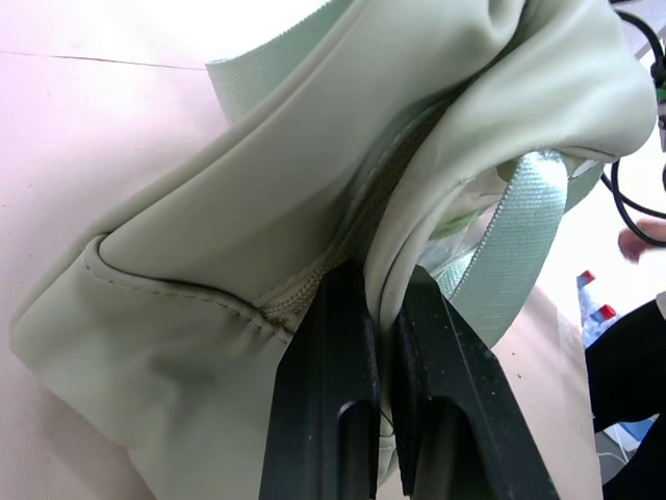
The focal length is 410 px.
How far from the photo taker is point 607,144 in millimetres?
83

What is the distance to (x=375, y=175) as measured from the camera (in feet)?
0.254

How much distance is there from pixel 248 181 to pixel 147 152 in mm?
146

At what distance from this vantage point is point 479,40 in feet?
0.228

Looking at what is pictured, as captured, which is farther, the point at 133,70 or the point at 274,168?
the point at 133,70

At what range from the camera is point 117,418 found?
0.294 feet

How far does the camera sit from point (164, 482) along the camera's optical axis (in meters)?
0.090

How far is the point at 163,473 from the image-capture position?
0.090 metres

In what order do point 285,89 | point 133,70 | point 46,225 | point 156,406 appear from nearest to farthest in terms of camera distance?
point 285,89, point 156,406, point 46,225, point 133,70

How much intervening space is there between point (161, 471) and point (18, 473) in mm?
31

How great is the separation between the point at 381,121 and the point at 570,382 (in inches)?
11.17

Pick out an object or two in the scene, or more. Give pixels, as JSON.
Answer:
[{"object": "zipper", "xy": [312, 292]}]

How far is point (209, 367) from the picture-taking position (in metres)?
0.097

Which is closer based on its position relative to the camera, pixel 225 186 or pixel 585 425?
pixel 225 186

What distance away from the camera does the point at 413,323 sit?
2.57 inches

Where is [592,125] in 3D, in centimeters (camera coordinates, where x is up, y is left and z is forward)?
(2.5, -5.1, 7.9)

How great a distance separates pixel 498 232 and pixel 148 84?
221 millimetres

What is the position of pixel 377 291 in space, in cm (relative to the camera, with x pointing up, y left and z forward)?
(-0.7, -0.8, 7.1)
